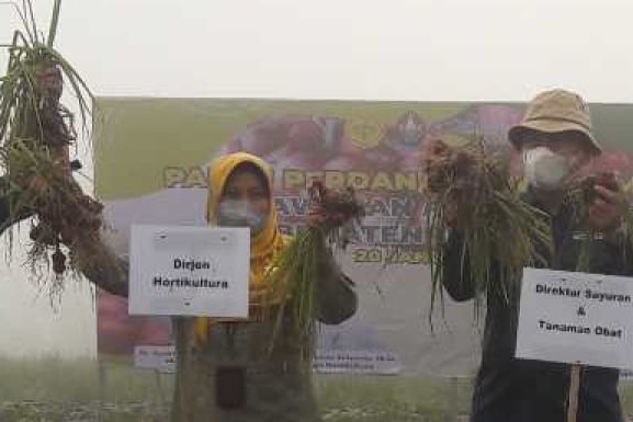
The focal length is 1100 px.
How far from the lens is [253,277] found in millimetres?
3317

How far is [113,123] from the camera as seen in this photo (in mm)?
7035

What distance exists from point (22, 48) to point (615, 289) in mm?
1855

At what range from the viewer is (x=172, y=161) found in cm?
699

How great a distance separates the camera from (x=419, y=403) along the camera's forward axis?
7.69 metres

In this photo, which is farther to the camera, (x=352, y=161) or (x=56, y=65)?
(x=352, y=161)

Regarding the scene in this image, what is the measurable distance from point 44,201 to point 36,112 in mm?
302

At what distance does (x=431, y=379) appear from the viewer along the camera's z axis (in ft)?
24.9

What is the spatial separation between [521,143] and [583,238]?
0.44 metres

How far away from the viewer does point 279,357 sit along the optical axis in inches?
130

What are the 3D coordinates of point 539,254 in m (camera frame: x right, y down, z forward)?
(0.63, 0.12, 3.10)

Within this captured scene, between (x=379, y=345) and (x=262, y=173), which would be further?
(x=379, y=345)

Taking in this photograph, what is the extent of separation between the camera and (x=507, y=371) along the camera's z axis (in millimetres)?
3150

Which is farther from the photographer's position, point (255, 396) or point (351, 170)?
point (351, 170)

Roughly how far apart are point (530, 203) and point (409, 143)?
12.0 feet

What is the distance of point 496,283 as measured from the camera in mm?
3138

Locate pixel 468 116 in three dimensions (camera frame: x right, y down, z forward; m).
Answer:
(0.94, -0.58, 6.80)

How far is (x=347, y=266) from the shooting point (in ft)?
22.8

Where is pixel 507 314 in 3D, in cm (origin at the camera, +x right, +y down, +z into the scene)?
(56, 30, 317)

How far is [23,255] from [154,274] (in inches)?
20.3

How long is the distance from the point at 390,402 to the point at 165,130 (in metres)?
2.38
